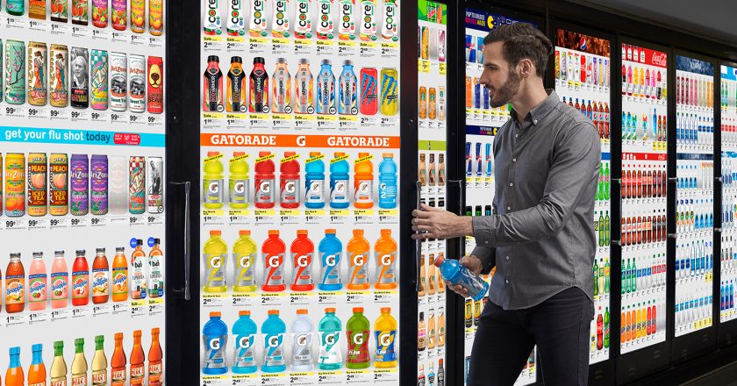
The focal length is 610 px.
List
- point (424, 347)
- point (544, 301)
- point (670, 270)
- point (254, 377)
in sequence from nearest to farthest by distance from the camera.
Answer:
point (544, 301) < point (254, 377) < point (424, 347) < point (670, 270)

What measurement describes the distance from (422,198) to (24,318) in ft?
6.10

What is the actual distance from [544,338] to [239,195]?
1.41m

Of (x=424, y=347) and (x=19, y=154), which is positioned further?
(x=424, y=347)

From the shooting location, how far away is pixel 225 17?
2668 mm

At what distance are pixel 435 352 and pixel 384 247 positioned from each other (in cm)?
75

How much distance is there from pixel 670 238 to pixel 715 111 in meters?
1.31

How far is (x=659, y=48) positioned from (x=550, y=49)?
8.90 feet

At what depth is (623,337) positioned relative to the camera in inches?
170

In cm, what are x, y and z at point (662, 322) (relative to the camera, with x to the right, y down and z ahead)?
(223, 98, 464)

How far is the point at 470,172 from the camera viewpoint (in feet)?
11.7

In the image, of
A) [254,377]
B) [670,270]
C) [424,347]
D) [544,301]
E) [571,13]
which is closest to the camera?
[544,301]

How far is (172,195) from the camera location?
251 cm

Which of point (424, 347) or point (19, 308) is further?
point (424, 347)

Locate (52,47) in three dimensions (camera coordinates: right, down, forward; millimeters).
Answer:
(-1243, -571, 2406)

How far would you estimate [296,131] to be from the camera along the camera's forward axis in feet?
9.08

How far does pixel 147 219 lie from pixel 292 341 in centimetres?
86

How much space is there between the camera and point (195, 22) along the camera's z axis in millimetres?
2539

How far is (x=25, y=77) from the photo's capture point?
2.37 metres

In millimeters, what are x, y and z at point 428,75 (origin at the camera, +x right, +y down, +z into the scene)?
(313, -614, 3184)

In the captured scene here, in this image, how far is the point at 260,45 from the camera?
272 cm

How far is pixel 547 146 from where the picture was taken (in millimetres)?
2229
